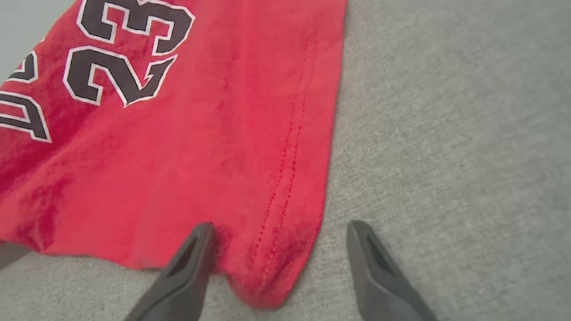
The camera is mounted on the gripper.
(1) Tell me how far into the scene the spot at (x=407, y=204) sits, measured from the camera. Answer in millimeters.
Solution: 98
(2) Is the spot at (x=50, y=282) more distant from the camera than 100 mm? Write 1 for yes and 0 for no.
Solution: 1
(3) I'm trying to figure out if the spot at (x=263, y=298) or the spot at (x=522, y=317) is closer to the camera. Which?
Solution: spot at (x=522, y=317)
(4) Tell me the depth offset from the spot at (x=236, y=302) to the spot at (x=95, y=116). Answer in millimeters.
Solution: 102
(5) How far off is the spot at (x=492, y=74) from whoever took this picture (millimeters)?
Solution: 106
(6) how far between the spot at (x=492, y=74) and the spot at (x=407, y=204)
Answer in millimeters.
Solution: 49
